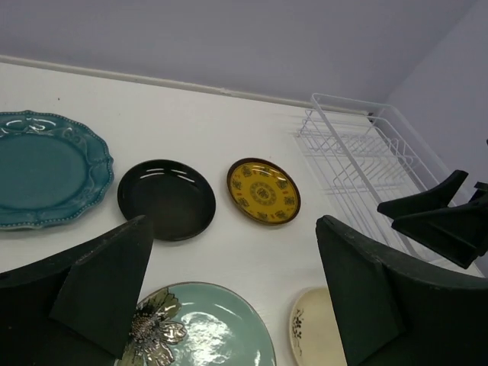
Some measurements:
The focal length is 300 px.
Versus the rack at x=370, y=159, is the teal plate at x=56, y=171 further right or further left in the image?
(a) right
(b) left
b
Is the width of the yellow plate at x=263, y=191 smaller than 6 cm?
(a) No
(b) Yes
a
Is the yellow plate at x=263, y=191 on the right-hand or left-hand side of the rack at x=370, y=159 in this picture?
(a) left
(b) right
a
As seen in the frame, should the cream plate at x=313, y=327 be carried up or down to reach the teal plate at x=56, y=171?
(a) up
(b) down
a
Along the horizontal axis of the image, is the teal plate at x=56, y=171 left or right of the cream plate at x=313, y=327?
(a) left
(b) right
a
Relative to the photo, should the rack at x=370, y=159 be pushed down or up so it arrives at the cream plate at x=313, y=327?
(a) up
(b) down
b
